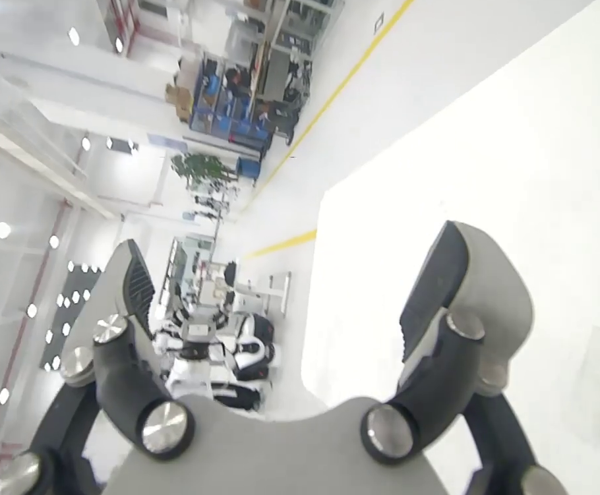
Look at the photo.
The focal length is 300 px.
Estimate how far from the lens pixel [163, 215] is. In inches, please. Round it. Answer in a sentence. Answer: Seen from the camera, pixel [163, 215] lies at a depth of 277 inches.
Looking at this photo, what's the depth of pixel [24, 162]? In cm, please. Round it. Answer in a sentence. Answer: The camera sees pixel [24, 162] at a depth of 507 centimeters.
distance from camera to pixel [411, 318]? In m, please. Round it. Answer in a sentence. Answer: From where the picture was taken, pixel [411, 318] is about 0.10 meters away.
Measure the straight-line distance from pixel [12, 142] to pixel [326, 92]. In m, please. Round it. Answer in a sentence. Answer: Measured point to point, pixel [12, 142] and pixel [326, 92] are 5.17 meters apart.
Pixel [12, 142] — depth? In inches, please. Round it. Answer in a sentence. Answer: Seen from the camera, pixel [12, 142] lies at a depth of 171 inches.
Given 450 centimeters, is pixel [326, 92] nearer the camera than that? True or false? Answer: true
